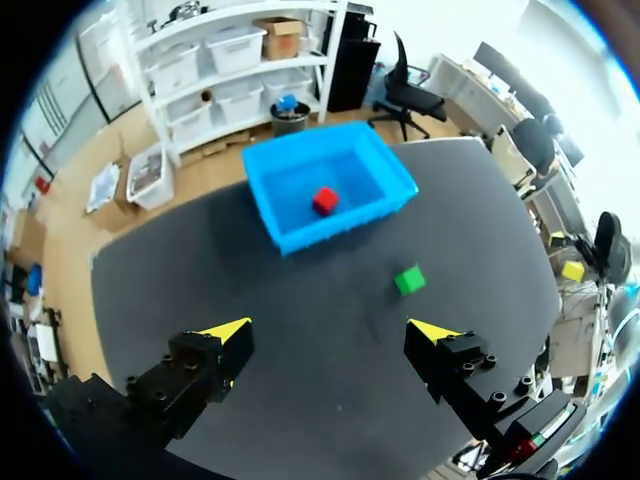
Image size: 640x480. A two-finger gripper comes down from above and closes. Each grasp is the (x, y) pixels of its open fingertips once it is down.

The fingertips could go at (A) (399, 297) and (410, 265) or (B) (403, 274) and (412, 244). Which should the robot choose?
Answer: A

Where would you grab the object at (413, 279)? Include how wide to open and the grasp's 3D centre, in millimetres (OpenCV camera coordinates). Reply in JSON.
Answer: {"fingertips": [[399, 269], [415, 293]], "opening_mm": 47, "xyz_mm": [123, 58, 312]}

